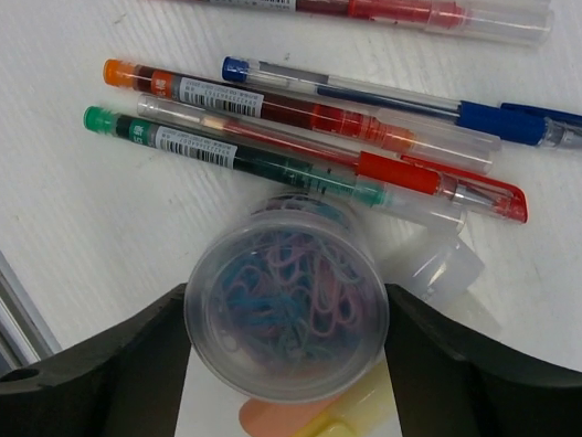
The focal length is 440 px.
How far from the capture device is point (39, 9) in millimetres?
157

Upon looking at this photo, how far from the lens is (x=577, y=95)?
0.152 m

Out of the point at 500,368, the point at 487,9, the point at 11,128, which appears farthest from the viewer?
the point at 11,128

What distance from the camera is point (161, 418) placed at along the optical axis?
0.109 metres

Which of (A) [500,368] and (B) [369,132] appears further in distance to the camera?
(B) [369,132]

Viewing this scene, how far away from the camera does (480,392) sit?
6.9cm

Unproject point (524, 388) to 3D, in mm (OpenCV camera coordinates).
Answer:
(31, 23, 57)

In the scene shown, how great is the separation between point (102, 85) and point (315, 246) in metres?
0.104

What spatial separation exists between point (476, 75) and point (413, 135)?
0.098 ft

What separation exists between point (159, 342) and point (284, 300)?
0.037 meters

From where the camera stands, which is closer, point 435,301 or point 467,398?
point 467,398

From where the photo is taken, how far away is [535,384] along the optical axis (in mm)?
59

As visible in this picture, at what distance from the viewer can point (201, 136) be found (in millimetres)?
161

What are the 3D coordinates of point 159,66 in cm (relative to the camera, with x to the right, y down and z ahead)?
(-4.8, -5.5, 15.9)

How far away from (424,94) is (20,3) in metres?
0.149

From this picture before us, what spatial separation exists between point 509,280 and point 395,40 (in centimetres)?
10.2

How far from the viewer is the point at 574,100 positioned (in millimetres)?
152

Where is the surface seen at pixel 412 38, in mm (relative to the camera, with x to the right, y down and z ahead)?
(42, -62, 150)

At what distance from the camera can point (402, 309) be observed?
0.117 m

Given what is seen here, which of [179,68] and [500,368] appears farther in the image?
[179,68]

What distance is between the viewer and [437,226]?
0.166 meters

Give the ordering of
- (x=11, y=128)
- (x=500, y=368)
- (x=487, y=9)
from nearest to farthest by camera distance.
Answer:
(x=500, y=368) → (x=487, y=9) → (x=11, y=128)

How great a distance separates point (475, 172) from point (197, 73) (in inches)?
4.21
